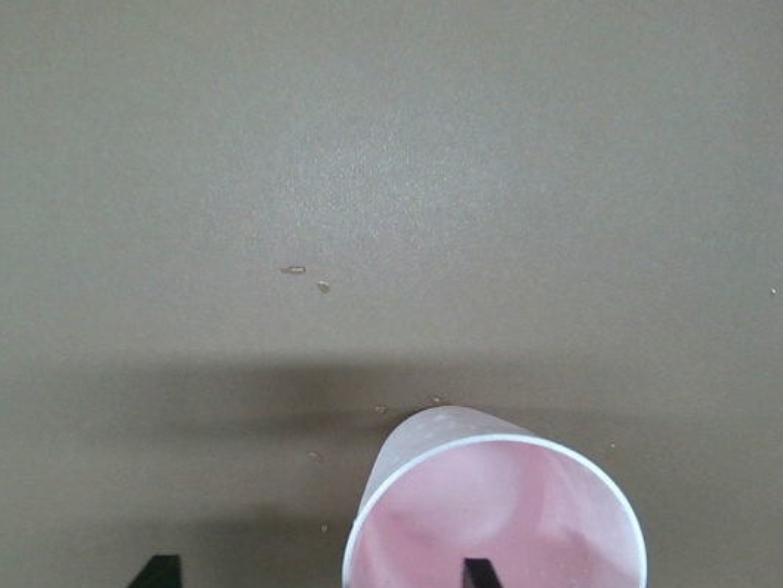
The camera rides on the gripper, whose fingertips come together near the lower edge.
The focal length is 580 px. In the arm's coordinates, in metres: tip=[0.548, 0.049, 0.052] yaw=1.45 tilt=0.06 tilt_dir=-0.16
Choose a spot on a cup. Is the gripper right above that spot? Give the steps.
Cup: pixel (532, 504)
Spot straight below the gripper: (332, 495)
Error right in the image ~ 0.074 m
Error up in the image ~ 0.001 m
Image right, in the arm's axes = (cos(yaw), sin(yaw)) = (cos(1.45), sin(1.45)) = (0.121, 0.993)
Image up, in the arm's axes = (-sin(yaw), cos(yaw)) = (-0.993, 0.121)
Move = error right * image right + error up * image up = 0.074 * (0.121, 0.993) + 0.001 * (-0.993, 0.121) = (0.008, 0.074) m
Target = tip + move = (0.548, 0.049) + (0.008, 0.074) = (0.556, 0.123) m
Length of the move = sqrt(0.008**2 + 0.074**2) = 0.074 m
Lined up (within 0.02 m)? 0.074 >= 0.02, so no
